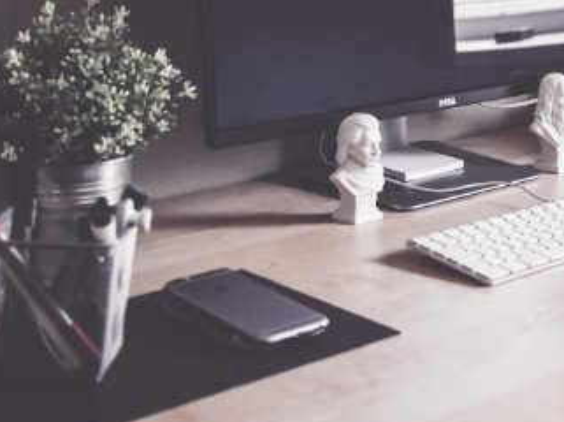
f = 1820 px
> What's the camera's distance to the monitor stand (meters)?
about 1.94 m
